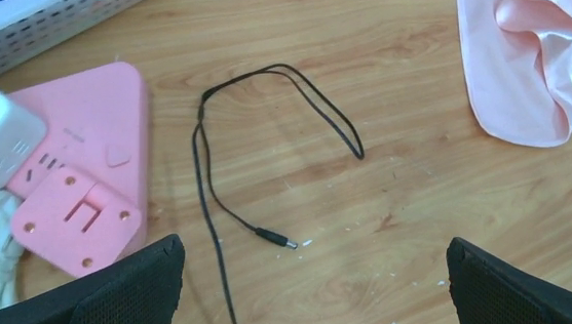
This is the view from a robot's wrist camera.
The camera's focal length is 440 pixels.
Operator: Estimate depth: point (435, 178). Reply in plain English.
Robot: Point (435, 178) sits about 16.2 in away.
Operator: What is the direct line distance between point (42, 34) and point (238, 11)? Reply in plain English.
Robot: It's about 6.6 in.
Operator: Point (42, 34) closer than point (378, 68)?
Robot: yep
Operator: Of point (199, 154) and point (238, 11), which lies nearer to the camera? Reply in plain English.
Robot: Point (199, 154), it seems.
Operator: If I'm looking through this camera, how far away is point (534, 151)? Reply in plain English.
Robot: Somewhere near 17.7 in.
